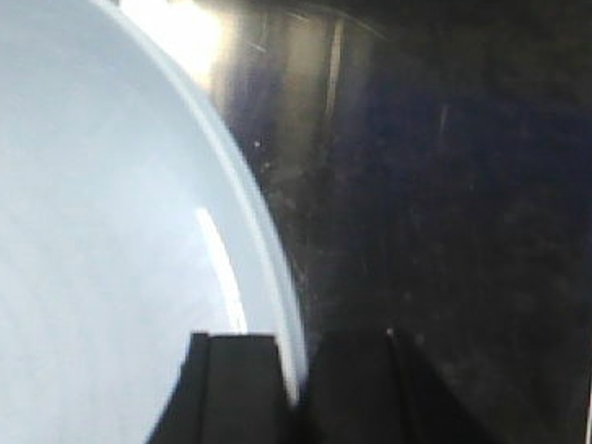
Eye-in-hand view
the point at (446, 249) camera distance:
0.353 meters
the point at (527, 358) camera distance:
0.318 meters
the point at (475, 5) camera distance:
0.447 meters
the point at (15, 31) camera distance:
0.154 meters
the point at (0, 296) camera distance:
0.160 meters
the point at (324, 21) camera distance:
0.461 meters
